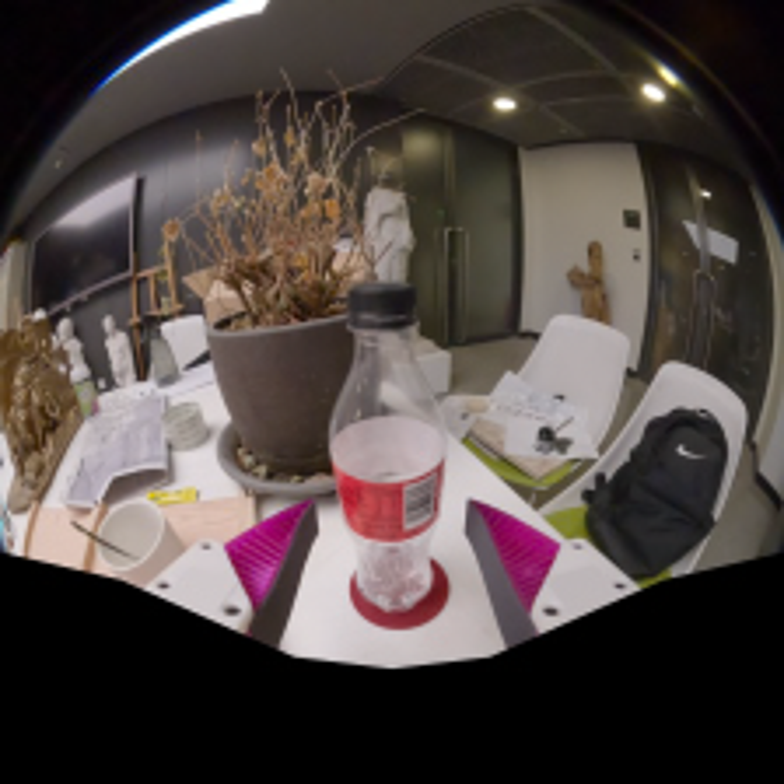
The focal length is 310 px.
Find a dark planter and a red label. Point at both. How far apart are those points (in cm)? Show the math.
Dark planter: at (281, 386), depth ≈ 29.0 cm
Red label: at (372, 509), depth ≈ 14.1 cm
Difference in the image plane ≈ 11.8 cm
Depth difference = 29.0 - 14.1 = 14.9 cm
Total distance = √(difference in the image plane² + depth difference²) = √(11.8² + 14.9²) = 19.0 cm
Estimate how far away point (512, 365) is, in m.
2.80
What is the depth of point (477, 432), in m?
0.92
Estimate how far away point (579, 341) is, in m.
0.96
